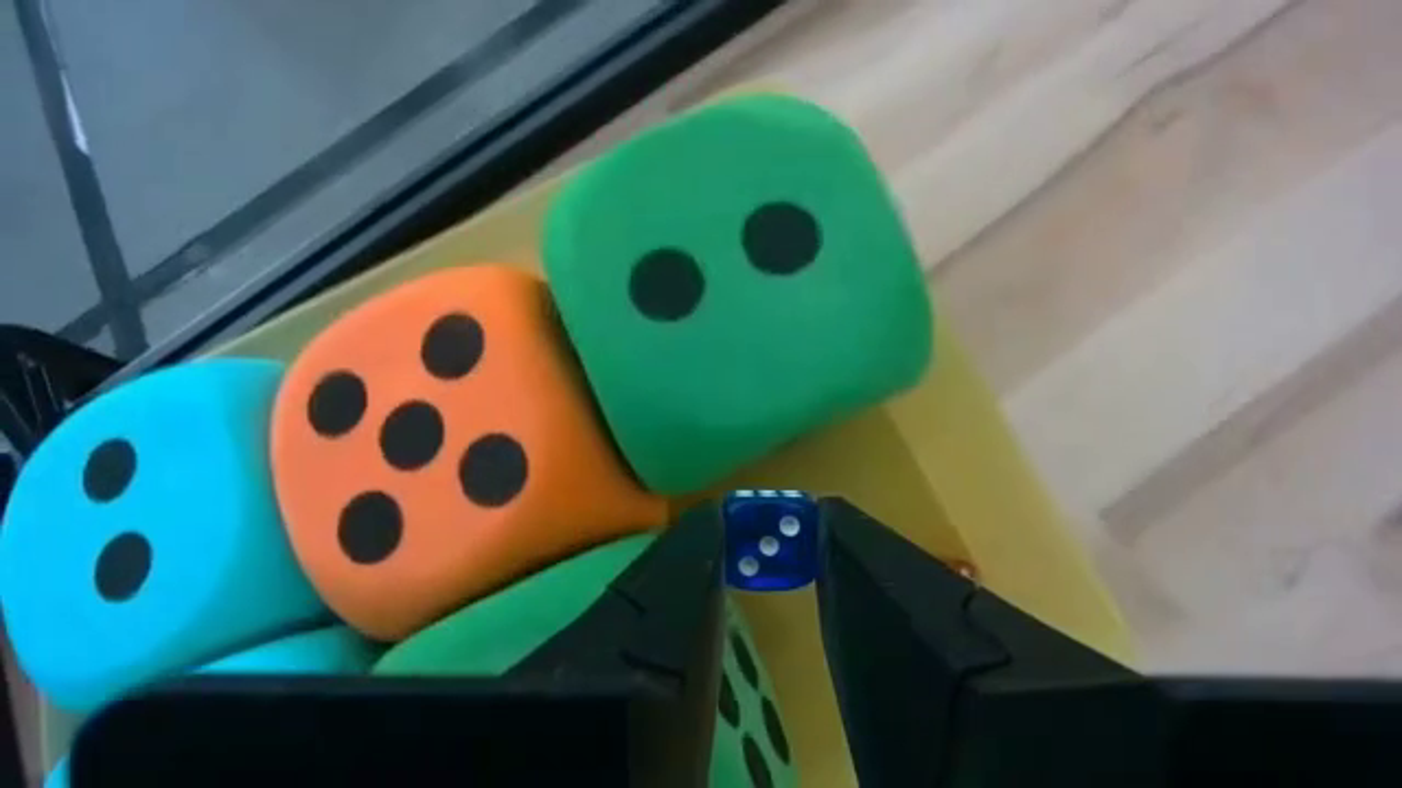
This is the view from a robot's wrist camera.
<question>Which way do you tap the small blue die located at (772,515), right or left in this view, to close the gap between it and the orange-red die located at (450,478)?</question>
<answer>left</answer>
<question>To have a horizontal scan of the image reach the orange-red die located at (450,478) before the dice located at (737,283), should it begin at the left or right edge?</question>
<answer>left</answer>
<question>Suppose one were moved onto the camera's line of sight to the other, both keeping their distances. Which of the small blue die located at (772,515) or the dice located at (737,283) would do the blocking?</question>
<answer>the small blue die</answer>
